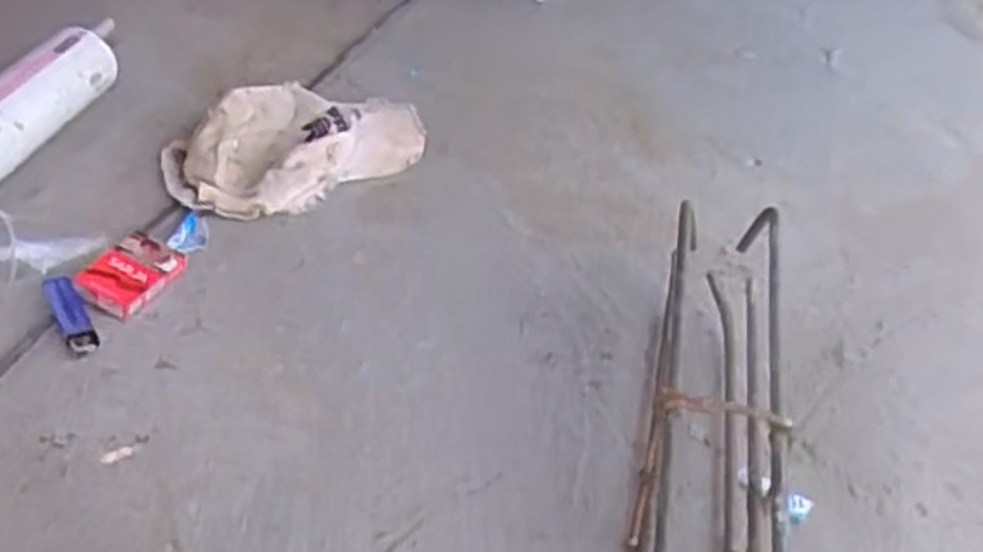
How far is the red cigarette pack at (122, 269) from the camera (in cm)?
87.8
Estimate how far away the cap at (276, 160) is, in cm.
106.5
